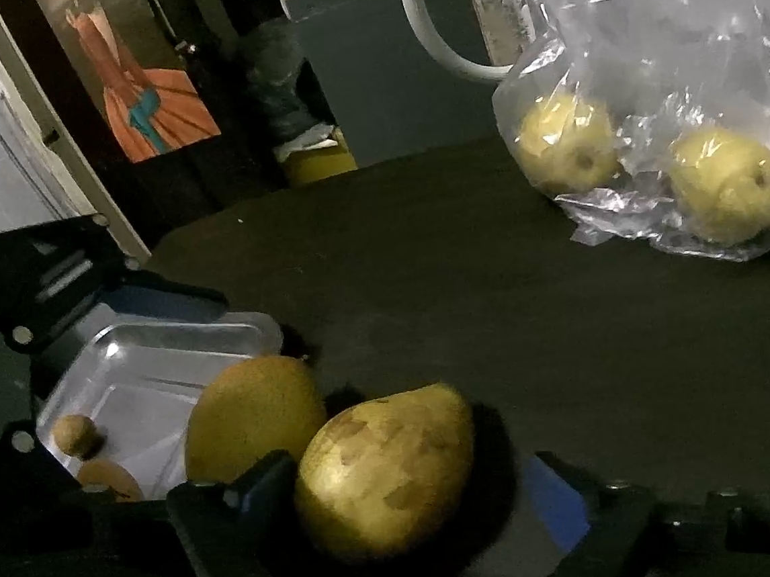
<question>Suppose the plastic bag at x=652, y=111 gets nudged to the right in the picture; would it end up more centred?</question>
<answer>no</answer>
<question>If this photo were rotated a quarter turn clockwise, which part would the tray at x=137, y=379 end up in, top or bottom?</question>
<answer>top</answer>
